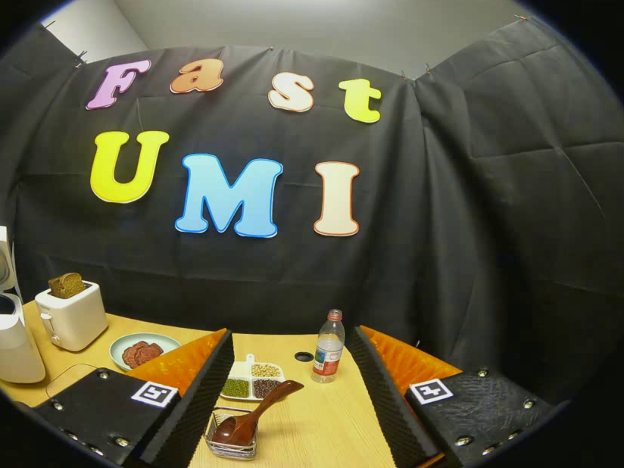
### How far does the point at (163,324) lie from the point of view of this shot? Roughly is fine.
Seen from the camera, the point at (163,324) lies at a depth of 73 cm.

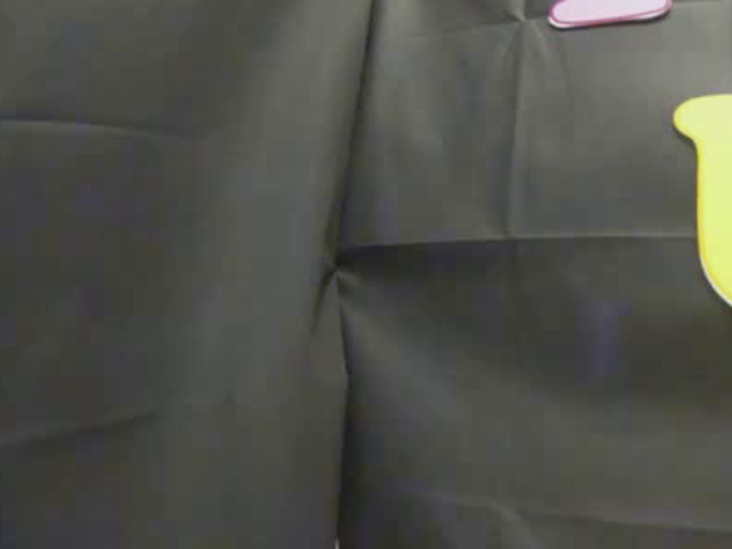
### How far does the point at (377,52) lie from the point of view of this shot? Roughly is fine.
Seen from the camera, the point at (377,52) lies at a depth of 86 cm.

